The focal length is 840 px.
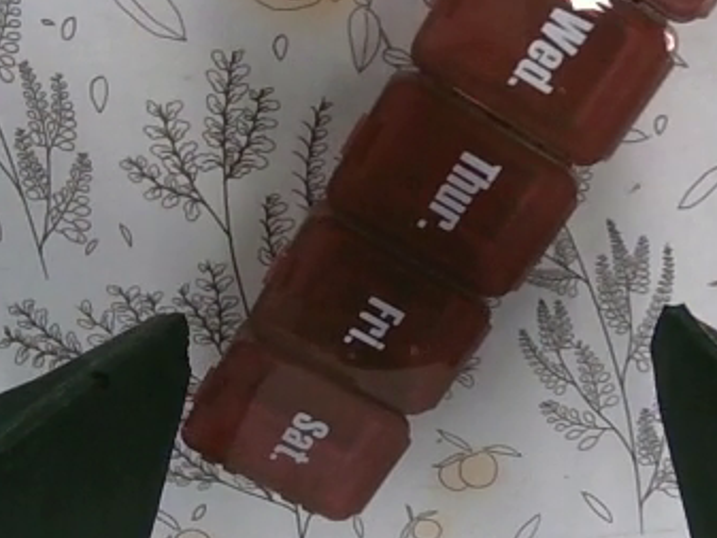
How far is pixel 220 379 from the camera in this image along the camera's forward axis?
160mm

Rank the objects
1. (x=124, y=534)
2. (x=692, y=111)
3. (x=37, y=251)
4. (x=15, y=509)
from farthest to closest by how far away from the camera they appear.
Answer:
(x=37, y=251) > (x=692, y=111) > (x=124, y=534) > (x=15, y=509)

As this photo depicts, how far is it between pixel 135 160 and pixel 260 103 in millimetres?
28

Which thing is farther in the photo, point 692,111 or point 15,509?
point 692,111

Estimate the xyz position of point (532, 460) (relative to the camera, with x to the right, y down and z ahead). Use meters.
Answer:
(0.040, 0.043, 0.190)

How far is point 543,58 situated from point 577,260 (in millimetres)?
52

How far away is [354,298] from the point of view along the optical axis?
0.151 metres

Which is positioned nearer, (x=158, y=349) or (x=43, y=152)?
(x=158, y=349)

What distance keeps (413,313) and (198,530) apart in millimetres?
87

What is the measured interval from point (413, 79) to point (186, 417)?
0.079 meters

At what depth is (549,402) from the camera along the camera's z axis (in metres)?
0.184

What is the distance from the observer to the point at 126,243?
0.176 metres

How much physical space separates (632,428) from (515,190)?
0.075m

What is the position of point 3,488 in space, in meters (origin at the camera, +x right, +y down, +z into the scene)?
(-0.036, 0.022, 0.090)

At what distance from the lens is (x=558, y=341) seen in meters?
0.178

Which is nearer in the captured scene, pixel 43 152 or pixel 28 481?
pixel 28 481

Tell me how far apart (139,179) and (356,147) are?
5.1 cm

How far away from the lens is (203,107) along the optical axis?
0.541 feet

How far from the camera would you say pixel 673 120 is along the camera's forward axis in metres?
0.159

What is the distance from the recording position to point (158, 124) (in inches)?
6.56

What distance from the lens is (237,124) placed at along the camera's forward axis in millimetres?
166

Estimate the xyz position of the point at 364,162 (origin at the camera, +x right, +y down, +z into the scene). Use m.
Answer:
(0.001, -0.018, 0.143)

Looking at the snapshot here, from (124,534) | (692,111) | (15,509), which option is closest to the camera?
(15,509)
